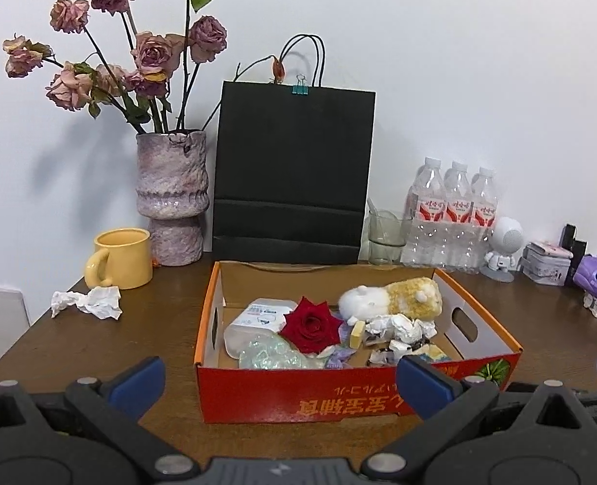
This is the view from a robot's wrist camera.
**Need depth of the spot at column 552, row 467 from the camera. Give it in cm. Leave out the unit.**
4.6

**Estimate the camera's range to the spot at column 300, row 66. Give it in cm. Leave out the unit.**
63.2

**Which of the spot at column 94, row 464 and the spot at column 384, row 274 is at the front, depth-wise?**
spot at column 94, row 464

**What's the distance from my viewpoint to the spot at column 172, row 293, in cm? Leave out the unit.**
53.5

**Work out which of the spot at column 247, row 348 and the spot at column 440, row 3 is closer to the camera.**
spot at column 247, row 348

